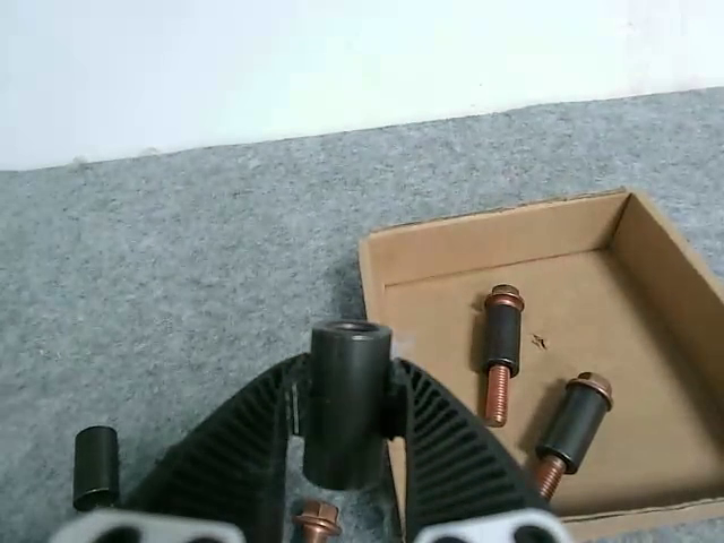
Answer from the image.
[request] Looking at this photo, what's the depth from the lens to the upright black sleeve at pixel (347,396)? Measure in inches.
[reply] 4.2 in
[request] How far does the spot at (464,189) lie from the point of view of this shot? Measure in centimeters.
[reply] 35.7 cm
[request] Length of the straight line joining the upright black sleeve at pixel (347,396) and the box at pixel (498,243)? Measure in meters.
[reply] 0.199 m
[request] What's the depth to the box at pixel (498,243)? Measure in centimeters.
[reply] 28.7 cm
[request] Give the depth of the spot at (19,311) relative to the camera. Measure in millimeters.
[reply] 323 mm
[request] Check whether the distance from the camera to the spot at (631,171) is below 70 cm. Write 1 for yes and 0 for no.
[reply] 1
